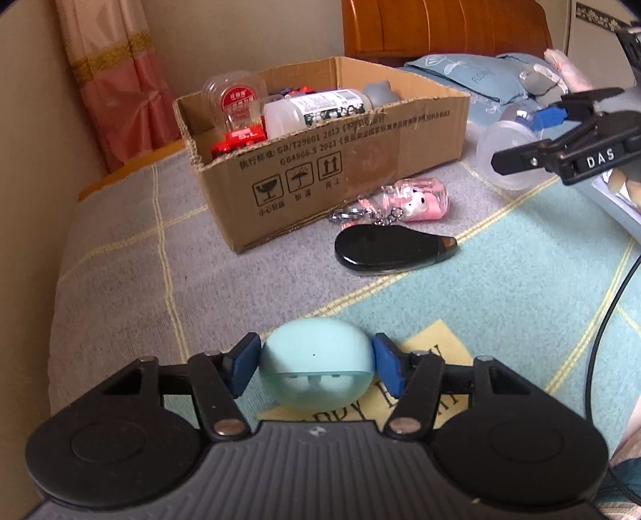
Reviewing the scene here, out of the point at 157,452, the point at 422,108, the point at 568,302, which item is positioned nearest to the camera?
the point at 157,452

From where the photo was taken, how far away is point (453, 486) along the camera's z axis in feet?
0.13

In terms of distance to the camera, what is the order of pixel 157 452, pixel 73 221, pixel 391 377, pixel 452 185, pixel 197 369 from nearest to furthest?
pixel 157 452 < pixel 197 369 < pixel 391 377 < pixel 452 185 < pixel 73 221

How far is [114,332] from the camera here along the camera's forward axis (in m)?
0.18

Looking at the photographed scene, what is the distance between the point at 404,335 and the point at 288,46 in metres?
1.16

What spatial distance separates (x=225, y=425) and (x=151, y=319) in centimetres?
15.6

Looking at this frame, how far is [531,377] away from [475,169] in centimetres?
22.3

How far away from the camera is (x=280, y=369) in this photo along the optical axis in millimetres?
130

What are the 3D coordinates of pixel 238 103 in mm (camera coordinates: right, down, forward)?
(-91, -191, 299)

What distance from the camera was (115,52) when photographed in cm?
42.5

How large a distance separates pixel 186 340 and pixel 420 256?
161 mm

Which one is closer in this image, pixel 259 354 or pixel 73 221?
pixel 259 354

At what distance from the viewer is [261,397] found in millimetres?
150

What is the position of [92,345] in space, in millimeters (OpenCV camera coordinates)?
(-165, 56, 168)

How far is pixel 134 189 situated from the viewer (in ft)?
0.98

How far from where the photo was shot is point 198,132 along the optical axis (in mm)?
349

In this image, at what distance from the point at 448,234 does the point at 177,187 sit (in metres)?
0.27

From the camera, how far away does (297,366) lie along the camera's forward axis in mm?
129

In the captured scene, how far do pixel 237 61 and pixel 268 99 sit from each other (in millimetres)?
828

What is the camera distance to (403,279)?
19.2 centimetres

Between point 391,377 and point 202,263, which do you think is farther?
point 202,263

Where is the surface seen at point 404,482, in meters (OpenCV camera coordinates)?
(0.016, 0.039, 0.043)

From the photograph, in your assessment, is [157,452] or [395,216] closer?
[157,452]
